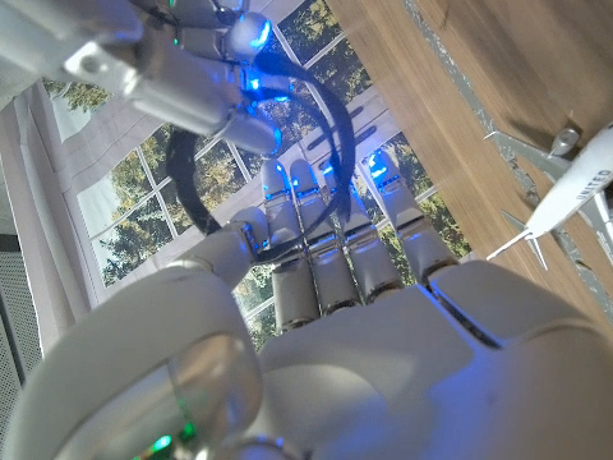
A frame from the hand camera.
Prompt: Is the distance from the camera to the point at 61,243 greater than the distance to the toy airplane at 582,173? Write 1 for yes and 0 for no.
Response: 1

Prompt: Work out how far the point at 493,58 is from the camera's viewpoint. Answer in centimeters.
Response: 17.5 centimetres

Prompt: Report the depth value at the point at 21,139. Answer in centimeters.
Response: 81.1 centimetres

Prompt: The point at 77,134 and the point at 248,291: which of them is farther from the lens?
Response: The point at 77,134

